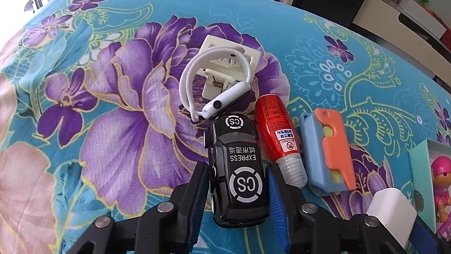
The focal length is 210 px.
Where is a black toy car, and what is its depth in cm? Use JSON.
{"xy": [237, 179], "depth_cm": 10.6}
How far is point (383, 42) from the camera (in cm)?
114.3
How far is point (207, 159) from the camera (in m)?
0.146
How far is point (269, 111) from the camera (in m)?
0.157
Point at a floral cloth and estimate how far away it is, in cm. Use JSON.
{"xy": [75, 129], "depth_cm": 13.2}
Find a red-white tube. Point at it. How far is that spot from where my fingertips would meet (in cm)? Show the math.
Where the fingertips would meet: pixel (234, 167), depth ≈ 13.1 cm
Red-white tube: pixel (274, 123), depth ≈ 15.2 cm
Ahead = object depth - fingertip depth = 15.2 - 13.1 = 2.1 cm
Right of the fingertips ≈ 2.9 cm
Down from the fingertips ≈ -2.6 cm
Distance = sqrt(ahead^2 + right^2 + down^2) = sqrt(2.1^2 + 2.9^2 + (-2.6)^2) = 4.4 cm
